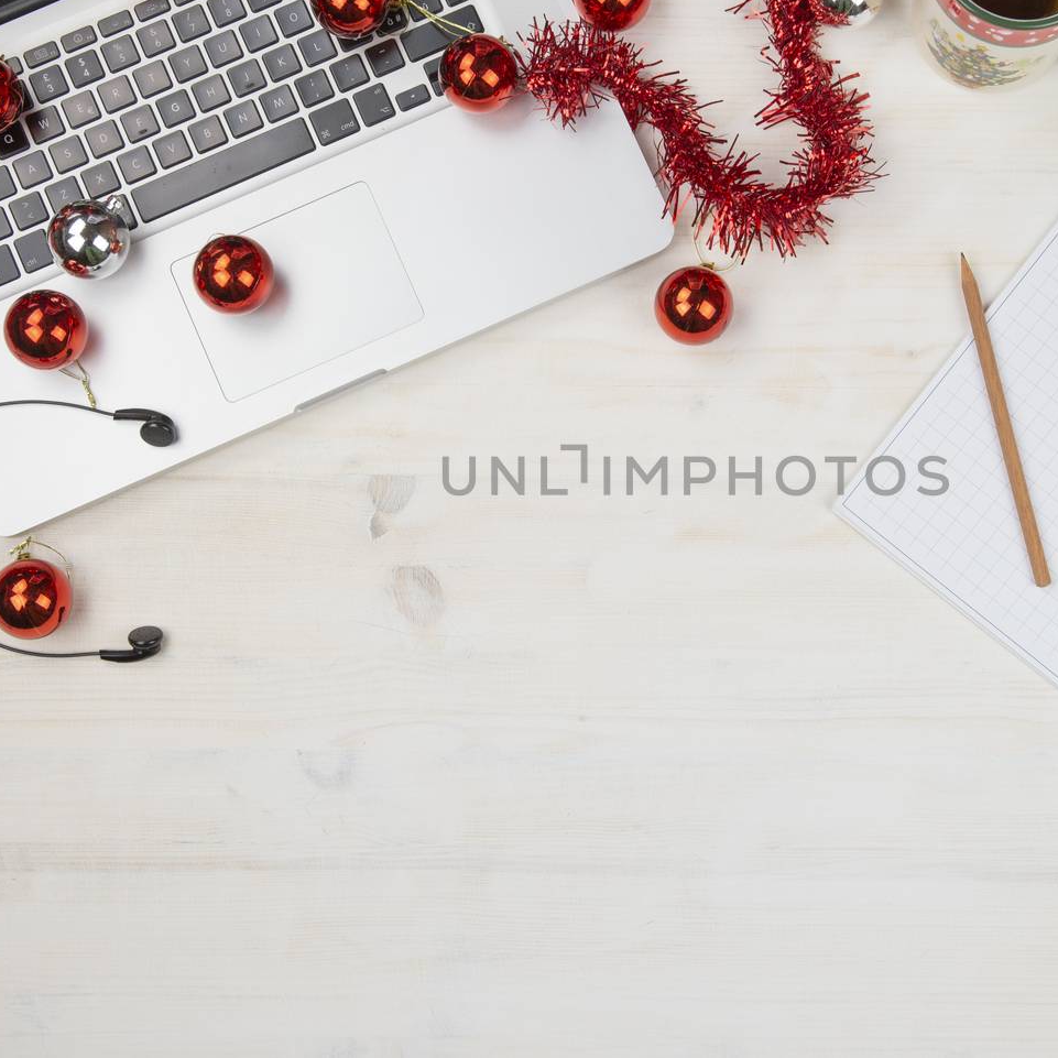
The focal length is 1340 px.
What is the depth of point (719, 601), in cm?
68.2
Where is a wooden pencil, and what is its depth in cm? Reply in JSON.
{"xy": [1004, 424], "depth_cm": 67.6}
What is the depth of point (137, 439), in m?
0.665
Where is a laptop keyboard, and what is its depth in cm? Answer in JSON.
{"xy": [203, 88], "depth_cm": 65.6}
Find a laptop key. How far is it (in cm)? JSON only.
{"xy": [224, 168], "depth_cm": 65.9}
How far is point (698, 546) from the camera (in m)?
0.684
